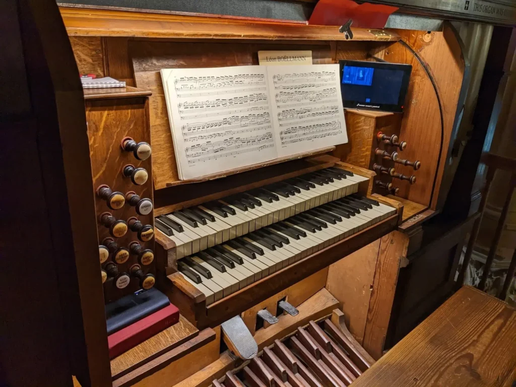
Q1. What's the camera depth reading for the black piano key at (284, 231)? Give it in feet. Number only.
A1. 5.6

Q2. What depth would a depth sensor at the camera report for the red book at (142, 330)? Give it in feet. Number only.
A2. 4.4

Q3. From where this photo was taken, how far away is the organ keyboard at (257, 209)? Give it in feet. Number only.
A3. 5.5

